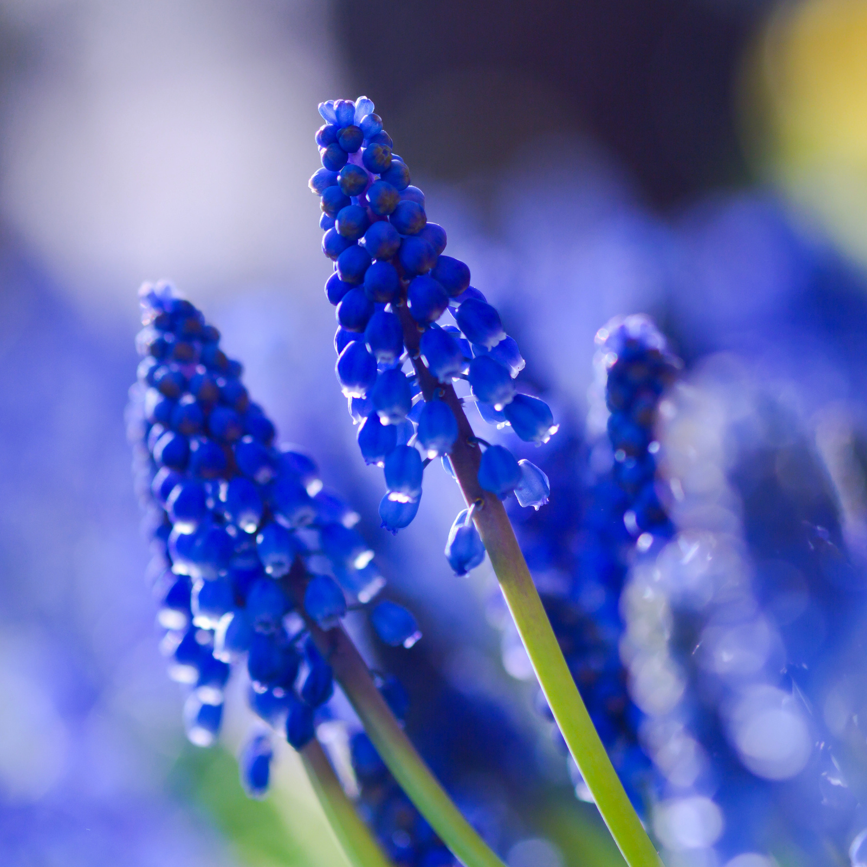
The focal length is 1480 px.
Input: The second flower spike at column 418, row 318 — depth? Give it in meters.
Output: 0.149 m
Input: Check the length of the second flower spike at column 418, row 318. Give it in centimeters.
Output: 4.8 cm
